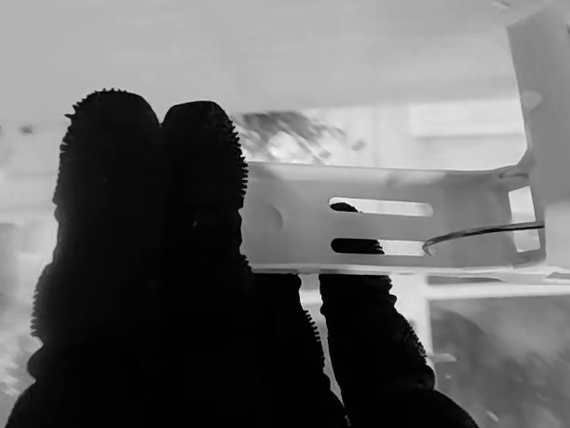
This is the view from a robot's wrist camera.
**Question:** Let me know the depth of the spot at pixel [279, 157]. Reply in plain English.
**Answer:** It's about 60.3 centimetres away.

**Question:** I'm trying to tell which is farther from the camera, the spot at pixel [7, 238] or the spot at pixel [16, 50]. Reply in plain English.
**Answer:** The spot at pixel [7, 238] is deeper.

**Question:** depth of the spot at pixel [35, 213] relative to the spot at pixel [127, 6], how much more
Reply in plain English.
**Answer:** Approximately 29.8 centimetres.

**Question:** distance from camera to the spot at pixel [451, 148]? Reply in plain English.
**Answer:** Roughly 59.3 centimetres.

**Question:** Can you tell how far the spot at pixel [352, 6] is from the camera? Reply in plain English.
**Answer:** Maybe 32.6 centimetres.

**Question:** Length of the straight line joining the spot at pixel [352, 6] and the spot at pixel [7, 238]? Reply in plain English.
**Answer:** My estimate is 49.8 centimetres.

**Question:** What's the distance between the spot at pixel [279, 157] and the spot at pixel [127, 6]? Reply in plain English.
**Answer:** It's about 29.8 centimetres.

